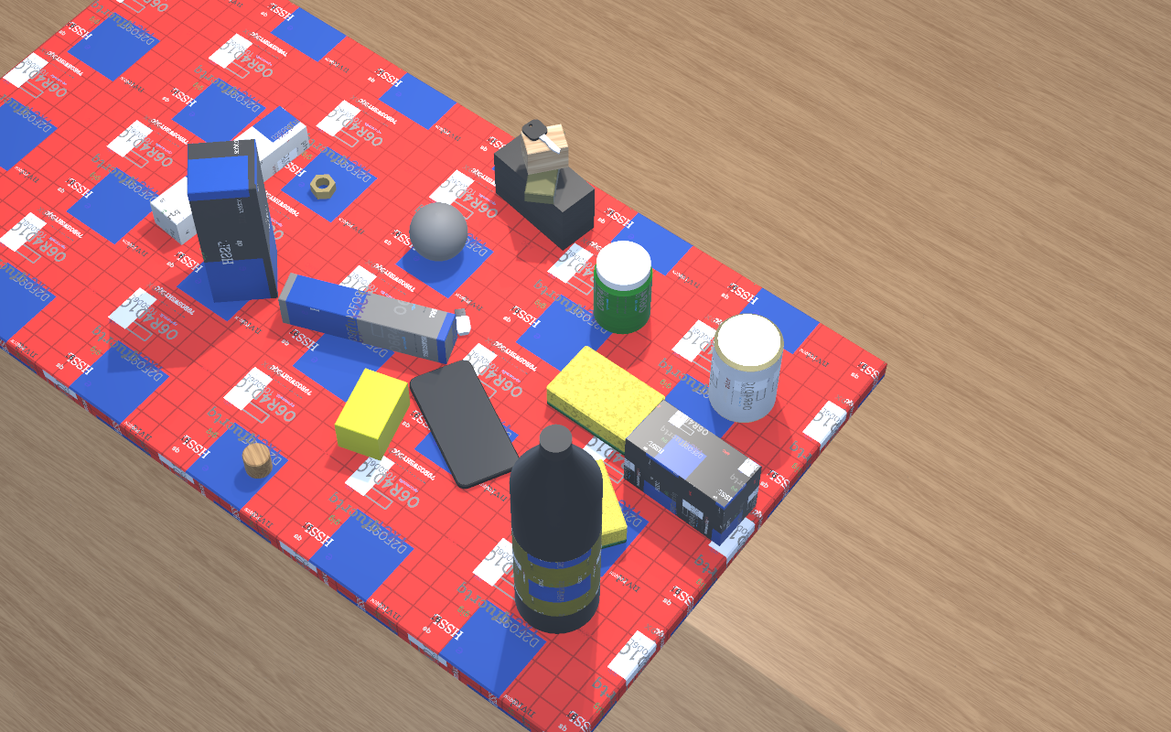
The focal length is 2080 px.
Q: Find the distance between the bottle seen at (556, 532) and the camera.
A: 194 centimetres.
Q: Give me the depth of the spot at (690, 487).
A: The spot at (690, 487) sits about 212 centimetres away.
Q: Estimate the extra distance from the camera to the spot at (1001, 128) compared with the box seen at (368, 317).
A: It's 103 centimetres farther away.
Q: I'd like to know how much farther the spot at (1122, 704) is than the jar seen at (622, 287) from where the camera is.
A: The spot at (1122, 704) is farther by 52 centimetres.
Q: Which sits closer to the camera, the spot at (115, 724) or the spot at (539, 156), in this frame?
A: The spot at (539, 156) is in front.
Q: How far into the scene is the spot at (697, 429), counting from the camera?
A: Somewhere near 215 centimetres.
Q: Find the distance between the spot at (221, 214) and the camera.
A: 221 centimetres.
